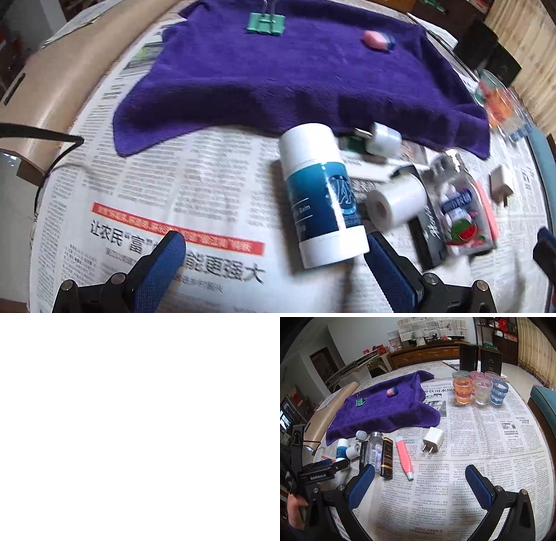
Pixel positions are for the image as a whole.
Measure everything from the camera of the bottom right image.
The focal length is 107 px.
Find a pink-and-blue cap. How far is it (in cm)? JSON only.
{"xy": [392, 391], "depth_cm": 30.3}
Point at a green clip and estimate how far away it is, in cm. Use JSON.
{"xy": [360, 402], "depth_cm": 33.9}
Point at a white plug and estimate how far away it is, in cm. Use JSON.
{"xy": [434, 439], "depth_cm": 16.3}
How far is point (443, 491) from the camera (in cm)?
13.6
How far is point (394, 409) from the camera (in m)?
0.27
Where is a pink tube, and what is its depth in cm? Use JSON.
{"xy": [404, 455], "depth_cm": 17.5}
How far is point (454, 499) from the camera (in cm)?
12.5
